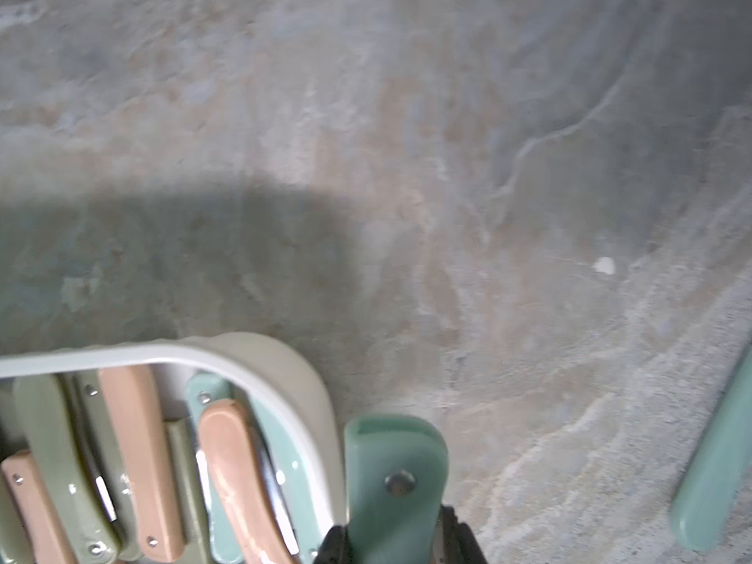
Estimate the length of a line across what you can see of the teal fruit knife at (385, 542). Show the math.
Physical span ≈ 1.9 cm
Edge pixels: (349, 542), (435, 542)
Span in pixels = 435 − 349 = 86 px
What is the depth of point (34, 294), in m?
0.18
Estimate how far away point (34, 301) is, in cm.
18.0
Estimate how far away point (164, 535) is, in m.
0.18
